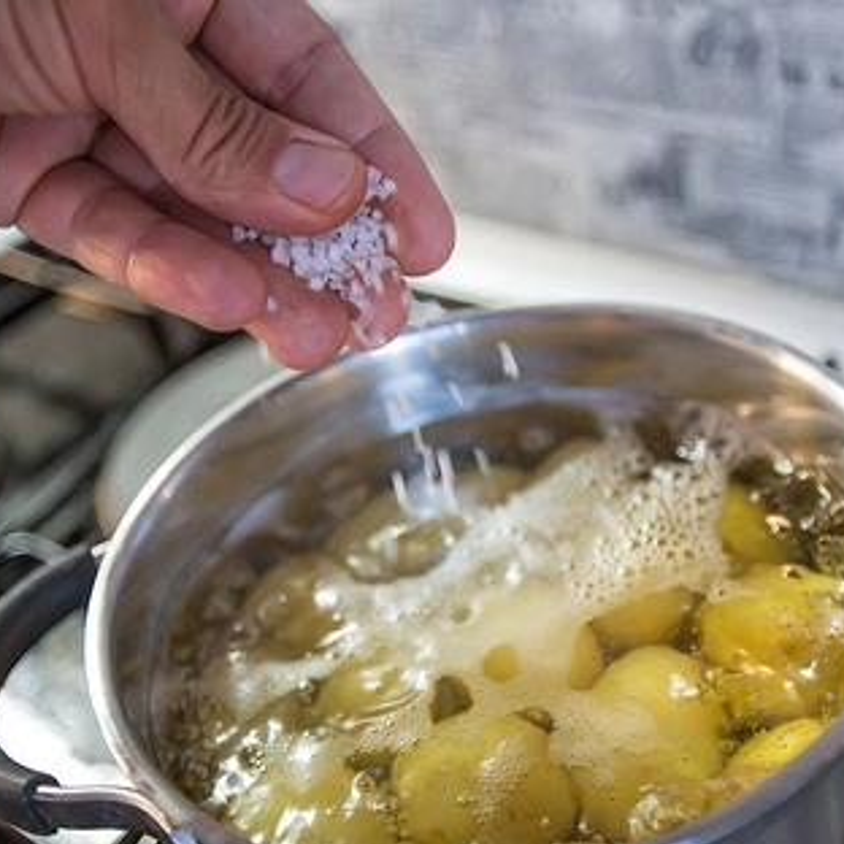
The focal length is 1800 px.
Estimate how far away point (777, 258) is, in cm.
58.2
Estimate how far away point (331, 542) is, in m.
0.542
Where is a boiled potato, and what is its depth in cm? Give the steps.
Position in the image: (647, 745)
Edges: (618, 842), (677, 653)
Apparent span = √((677 - 618)² + (842 - 653)²) = 198 px
Actual span ≈ 4.9 cm
Depth = focal length · actual span / apparent span = 1800 · 4.9 / 198 = 44.5 cm
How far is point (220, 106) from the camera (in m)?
0.470
